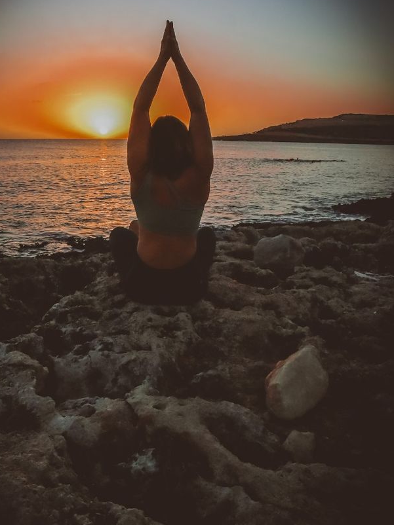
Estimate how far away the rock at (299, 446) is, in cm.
230.1
